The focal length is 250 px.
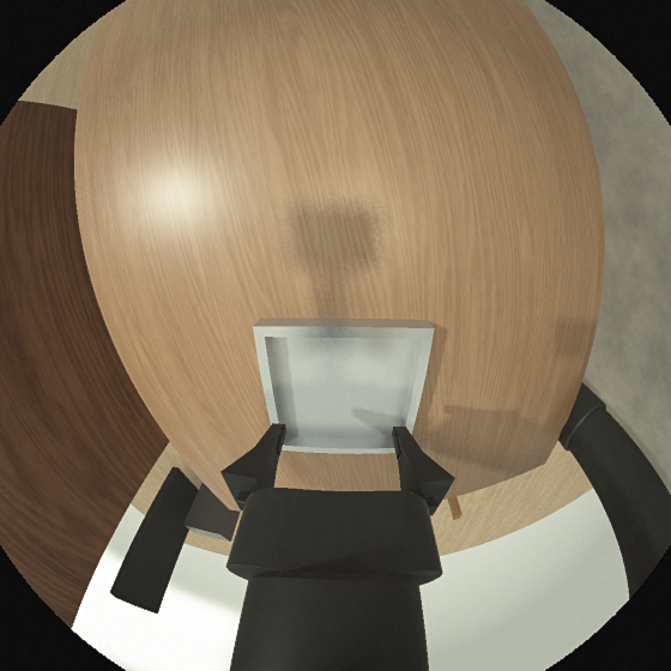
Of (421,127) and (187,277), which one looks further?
(187,277)

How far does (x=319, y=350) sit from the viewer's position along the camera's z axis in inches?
6.97

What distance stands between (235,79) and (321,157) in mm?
101

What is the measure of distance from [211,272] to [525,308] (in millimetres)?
246

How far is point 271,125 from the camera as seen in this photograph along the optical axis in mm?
116

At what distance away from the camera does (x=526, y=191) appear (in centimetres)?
12.1

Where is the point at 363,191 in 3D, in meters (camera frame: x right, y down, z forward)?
(0.018, -0.090, 0.134)

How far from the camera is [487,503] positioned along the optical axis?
178.6cm

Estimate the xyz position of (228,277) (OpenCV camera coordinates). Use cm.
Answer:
(-7.6, -4.1, 16.0)

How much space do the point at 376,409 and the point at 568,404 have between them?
0.258 m

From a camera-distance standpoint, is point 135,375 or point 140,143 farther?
point 135,375

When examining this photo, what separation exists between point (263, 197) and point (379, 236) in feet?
0.262

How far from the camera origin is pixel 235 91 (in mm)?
102

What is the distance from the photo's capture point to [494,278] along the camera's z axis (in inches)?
5.96

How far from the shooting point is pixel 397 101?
0.105 meters

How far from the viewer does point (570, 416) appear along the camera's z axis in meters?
0.209

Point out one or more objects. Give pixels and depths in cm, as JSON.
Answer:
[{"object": "tray", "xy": [342, 380], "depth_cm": 18.7}]

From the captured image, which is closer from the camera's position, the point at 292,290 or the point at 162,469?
the point at 292,290
